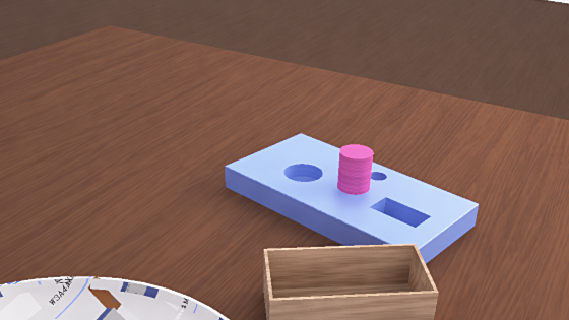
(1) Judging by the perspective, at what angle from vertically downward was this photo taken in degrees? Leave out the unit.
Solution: 64
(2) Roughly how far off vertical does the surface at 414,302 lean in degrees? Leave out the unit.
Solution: 0
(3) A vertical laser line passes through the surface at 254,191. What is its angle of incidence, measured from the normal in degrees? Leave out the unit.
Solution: 90
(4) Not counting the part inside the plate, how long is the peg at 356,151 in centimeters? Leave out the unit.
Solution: 3
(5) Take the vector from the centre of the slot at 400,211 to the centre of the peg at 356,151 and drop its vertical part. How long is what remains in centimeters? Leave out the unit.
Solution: 5
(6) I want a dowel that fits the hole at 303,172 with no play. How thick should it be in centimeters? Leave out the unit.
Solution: 3
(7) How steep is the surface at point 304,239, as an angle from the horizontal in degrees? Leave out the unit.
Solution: 0
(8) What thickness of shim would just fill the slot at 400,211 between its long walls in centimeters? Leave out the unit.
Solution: 2
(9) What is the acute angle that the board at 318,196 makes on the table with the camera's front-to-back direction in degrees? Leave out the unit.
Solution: 48
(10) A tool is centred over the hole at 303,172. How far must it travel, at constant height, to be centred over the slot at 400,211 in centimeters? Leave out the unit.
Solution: 9
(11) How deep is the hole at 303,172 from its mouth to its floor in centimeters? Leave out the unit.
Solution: 1
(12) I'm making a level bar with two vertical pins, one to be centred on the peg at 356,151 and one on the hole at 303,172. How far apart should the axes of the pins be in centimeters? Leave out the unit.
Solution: 4
